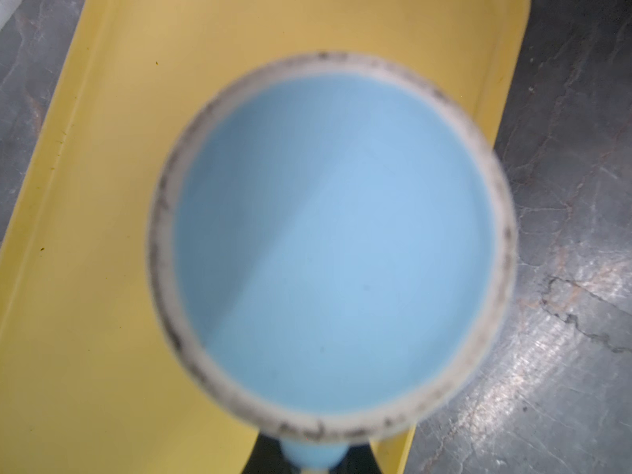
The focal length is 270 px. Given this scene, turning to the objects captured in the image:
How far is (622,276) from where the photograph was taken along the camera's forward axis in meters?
0.132

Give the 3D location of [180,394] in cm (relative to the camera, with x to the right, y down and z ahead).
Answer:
(-4.2, 4.5, 8.2)

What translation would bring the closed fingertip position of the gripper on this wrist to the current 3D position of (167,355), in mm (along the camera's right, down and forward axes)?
(-91, 18, 68)

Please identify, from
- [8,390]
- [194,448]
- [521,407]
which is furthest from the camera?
[8,390]

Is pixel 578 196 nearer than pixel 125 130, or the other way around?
pixel 578 196

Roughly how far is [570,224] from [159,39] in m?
0.271

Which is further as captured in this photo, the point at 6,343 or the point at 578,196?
the point at 6,343

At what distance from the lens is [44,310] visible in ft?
0.583

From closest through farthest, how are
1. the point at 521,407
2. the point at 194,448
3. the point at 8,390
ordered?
the point at 521,407
the point at 194,448
the point at 8,390

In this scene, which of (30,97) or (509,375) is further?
(30,97)

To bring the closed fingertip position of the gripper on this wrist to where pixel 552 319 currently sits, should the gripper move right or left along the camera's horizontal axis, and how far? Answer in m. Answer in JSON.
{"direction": "right", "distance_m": 0.122}

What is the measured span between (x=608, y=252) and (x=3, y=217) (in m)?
0.381

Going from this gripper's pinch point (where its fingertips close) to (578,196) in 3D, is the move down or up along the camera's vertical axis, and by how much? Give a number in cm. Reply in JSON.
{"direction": "up", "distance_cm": 7.0}

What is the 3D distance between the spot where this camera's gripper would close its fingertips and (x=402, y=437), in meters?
0.074

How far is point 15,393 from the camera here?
0.177m

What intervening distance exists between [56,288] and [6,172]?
0.097 m

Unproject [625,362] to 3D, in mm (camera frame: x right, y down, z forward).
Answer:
(152, 58, 130)

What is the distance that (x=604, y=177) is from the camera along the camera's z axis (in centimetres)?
13.6

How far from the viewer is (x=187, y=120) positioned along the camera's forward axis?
0.172 metres

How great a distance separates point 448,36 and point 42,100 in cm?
28.3

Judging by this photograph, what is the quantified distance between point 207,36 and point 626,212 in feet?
0.848

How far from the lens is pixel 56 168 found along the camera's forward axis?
0.184 m

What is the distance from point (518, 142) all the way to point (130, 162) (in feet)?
0.777

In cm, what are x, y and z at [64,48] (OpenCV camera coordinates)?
(-18.7, -13.1, 19.6)

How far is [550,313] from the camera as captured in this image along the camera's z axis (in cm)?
13.6

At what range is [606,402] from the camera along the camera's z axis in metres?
0.130

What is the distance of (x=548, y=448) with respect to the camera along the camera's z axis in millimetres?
132
